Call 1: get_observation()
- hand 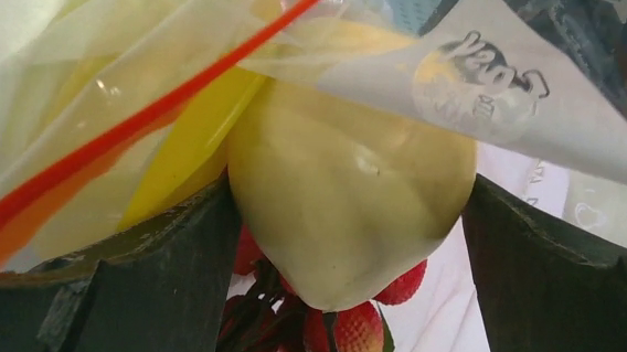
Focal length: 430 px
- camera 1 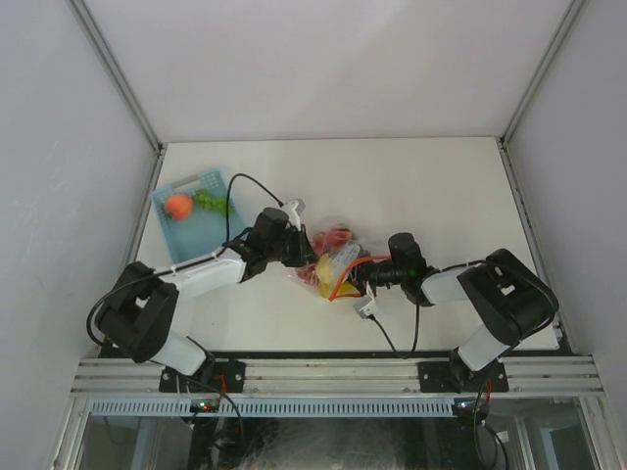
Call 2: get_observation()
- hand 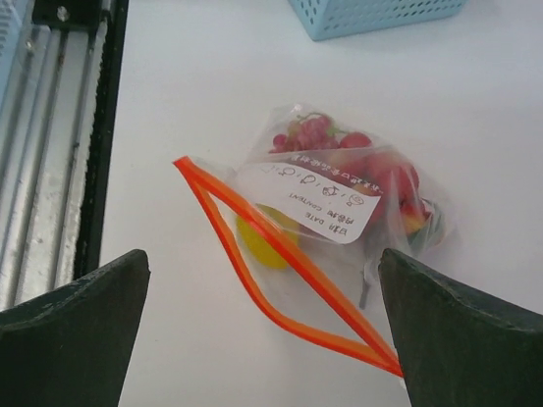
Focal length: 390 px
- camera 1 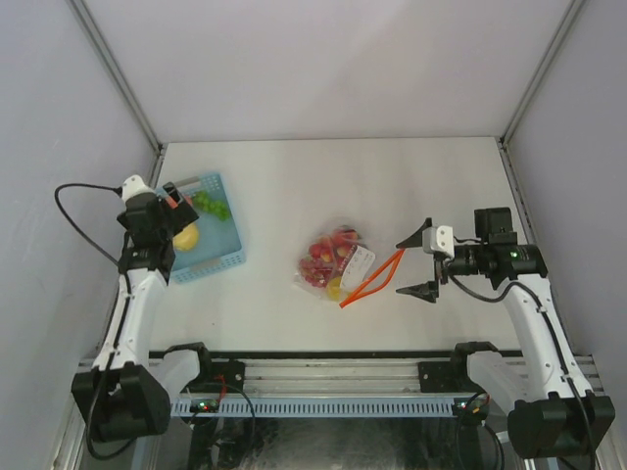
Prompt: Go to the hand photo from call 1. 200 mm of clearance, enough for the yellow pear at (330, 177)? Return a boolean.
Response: true

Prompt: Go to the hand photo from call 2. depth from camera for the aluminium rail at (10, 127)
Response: I'd say 383 mm.

